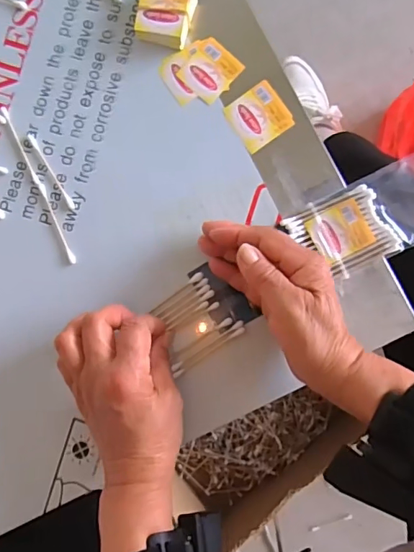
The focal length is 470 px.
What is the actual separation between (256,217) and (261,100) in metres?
0.097

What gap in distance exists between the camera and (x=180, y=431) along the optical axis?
1.130ft

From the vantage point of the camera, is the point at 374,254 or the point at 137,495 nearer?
the point at 137,495

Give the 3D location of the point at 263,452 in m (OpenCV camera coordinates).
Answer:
(0.092, 0.285, 0.765)

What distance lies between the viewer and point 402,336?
379mm

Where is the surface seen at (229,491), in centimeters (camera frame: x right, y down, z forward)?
(3.8, 36.2, 79.9)

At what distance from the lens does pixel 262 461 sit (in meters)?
0.768

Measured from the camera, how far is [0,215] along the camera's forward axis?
403 millimetres

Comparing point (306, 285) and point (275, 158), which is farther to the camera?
point (275, 158)

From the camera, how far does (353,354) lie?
0.316 metres

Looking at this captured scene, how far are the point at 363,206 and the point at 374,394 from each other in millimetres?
152

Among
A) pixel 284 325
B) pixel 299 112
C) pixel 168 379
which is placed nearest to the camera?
pixel 284 325

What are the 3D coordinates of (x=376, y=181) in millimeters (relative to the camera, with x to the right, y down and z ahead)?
(134, -75, 376)

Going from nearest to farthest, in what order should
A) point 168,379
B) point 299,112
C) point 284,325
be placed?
point 284,325, point 168,379, point 299,112

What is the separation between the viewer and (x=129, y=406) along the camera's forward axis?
318 mm

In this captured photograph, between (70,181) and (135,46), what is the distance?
12.6cm

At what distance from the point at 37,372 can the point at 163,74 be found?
10.70 inches

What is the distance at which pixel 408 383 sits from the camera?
11.62 inches

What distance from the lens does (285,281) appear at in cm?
31.8

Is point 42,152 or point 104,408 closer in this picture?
point 104,408

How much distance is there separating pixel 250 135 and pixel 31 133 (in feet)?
0.612

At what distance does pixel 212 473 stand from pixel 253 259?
1.902 ft

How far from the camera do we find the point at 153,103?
398 mm
